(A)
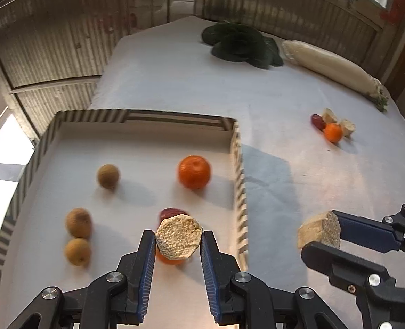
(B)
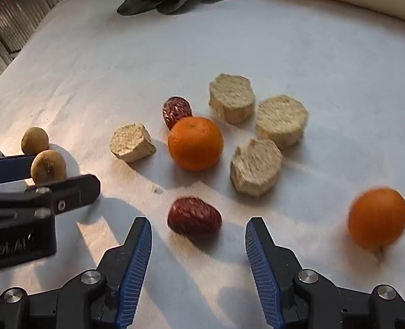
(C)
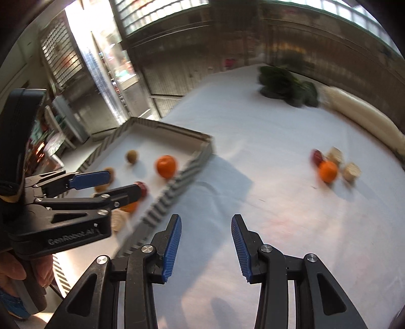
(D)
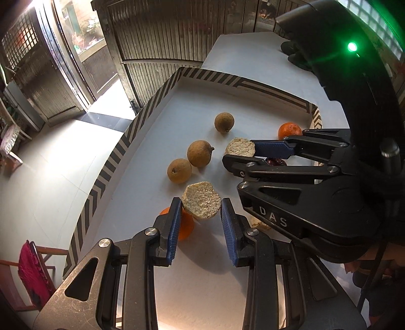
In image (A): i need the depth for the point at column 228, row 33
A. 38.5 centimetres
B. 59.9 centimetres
A.
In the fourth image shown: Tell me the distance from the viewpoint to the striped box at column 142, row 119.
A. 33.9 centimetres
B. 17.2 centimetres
B.
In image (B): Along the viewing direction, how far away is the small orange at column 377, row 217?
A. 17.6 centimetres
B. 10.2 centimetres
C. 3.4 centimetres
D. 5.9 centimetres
B.
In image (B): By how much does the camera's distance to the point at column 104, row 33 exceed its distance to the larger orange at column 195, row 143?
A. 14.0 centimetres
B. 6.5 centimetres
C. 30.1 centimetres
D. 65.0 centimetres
A.
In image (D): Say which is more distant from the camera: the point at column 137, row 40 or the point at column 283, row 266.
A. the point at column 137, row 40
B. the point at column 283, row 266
A.
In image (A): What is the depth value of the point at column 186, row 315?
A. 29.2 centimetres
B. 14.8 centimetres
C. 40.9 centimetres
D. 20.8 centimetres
B.
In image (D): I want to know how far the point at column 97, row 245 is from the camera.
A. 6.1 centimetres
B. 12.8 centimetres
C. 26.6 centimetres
A.
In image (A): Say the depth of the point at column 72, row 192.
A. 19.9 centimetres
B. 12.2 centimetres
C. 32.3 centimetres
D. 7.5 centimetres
A.
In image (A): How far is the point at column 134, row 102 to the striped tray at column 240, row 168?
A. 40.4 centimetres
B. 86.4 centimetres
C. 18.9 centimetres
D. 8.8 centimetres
C.
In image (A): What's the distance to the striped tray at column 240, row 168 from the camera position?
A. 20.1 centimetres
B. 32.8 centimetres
A.
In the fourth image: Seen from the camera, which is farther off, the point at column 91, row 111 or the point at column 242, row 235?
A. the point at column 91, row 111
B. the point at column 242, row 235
A.
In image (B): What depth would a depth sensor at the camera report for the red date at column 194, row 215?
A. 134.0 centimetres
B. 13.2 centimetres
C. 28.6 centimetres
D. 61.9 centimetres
B.
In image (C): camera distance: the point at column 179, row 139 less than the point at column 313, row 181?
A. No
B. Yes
A.
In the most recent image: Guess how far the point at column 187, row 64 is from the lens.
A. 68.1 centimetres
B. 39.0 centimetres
A.
